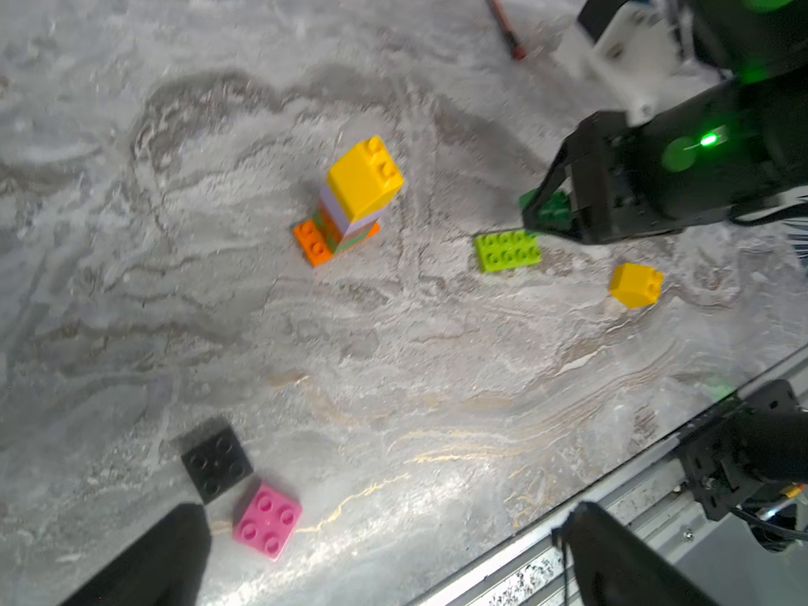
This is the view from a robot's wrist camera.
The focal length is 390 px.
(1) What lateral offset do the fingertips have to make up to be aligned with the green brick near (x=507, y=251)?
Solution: Just about 10.9 cm to the right.
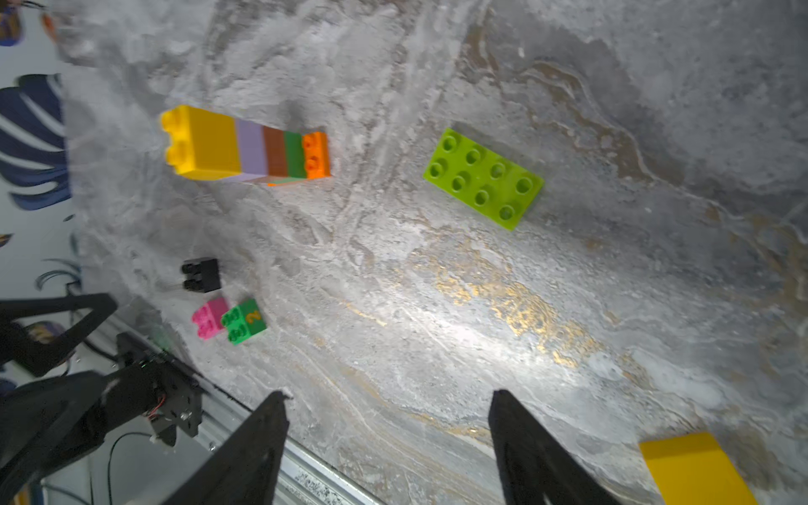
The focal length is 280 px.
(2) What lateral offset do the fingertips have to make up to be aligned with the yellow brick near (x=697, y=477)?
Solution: Just about 14.4 cm to the right.
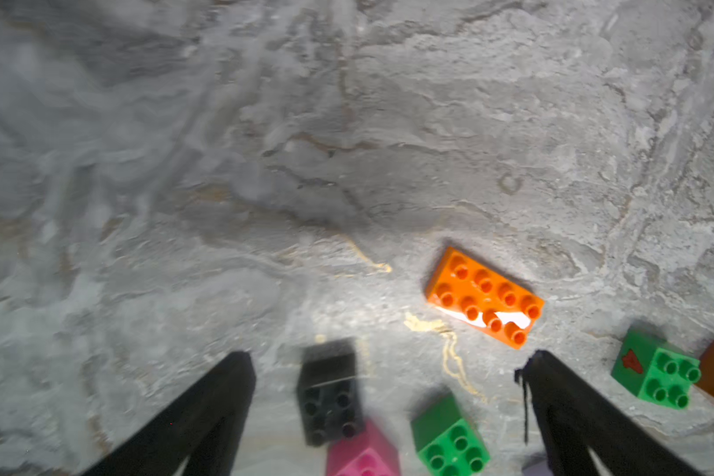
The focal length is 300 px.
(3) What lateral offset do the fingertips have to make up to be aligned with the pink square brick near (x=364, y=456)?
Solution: Just about 1.5 cm to the left.
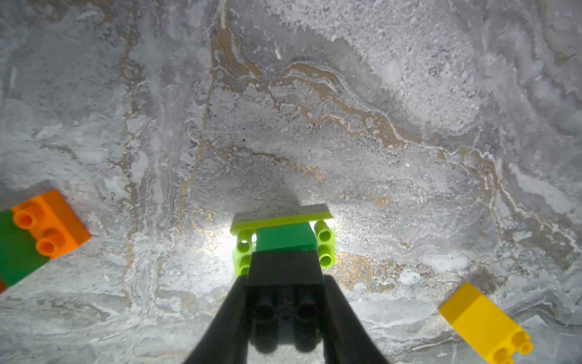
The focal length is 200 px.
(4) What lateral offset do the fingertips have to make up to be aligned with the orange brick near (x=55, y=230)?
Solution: Just about 12.3 cm to the left.
